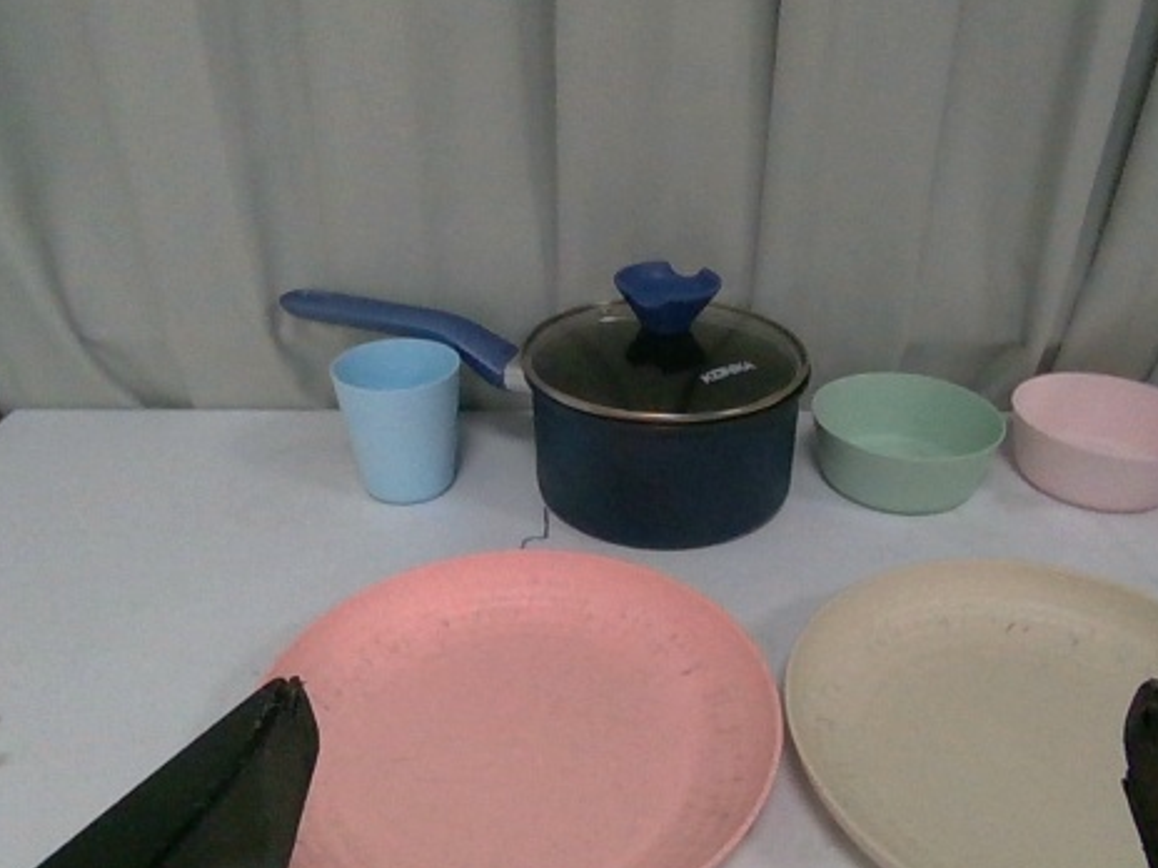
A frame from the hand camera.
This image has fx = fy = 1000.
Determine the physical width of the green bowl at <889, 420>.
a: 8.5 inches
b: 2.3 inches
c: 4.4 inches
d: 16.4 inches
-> c
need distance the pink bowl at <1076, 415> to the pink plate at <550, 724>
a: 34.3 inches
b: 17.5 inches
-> b
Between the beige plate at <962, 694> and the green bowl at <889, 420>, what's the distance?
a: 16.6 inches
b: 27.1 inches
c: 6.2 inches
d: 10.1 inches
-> d
